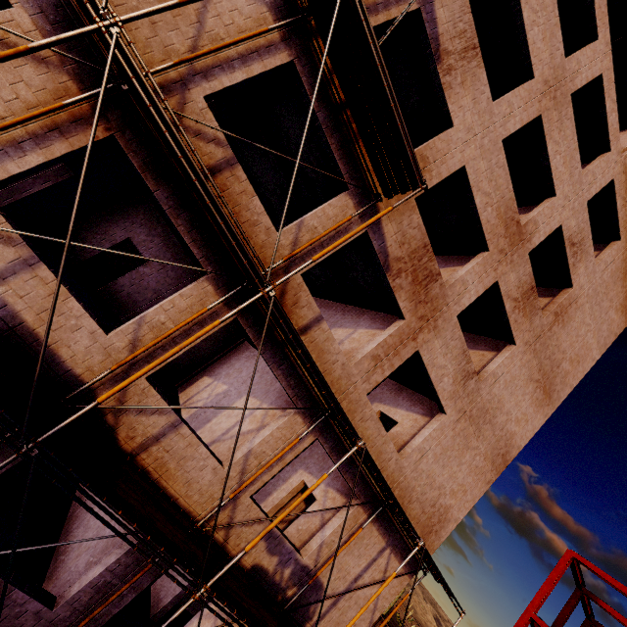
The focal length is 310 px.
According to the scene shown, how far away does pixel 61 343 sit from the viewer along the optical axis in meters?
5.67

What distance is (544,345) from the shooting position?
41.4ft

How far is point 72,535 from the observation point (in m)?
8.70

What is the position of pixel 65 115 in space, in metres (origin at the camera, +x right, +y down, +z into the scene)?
(-4.14, -3.31, 5.23)

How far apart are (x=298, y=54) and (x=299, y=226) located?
3590mm

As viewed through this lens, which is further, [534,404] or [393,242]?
[534,404]

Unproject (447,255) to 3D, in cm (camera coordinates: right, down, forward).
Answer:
(538, -234, 1261)

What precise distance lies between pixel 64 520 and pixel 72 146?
34.5 feet

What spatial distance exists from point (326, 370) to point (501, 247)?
7.43 m

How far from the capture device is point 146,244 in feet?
42.5

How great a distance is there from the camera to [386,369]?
9156 millimetres

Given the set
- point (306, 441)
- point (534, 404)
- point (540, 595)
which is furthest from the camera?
point (540, 595)

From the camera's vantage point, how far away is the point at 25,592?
604cm

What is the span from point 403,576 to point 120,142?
14841 mm

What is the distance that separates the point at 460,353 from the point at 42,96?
465 inches

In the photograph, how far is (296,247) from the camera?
24.2 ft

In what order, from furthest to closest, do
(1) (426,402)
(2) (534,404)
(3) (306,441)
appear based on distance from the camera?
(2) (534,404) > (1) (426,402) > (3) (306,441)

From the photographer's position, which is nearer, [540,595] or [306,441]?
[306,441]

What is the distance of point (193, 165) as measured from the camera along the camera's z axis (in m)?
4.62

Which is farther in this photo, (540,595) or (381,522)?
(540,595)

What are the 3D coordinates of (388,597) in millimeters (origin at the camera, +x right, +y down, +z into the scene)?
(2564, 9704, 10727)

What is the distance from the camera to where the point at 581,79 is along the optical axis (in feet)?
36.5

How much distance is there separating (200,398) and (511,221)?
13.0m
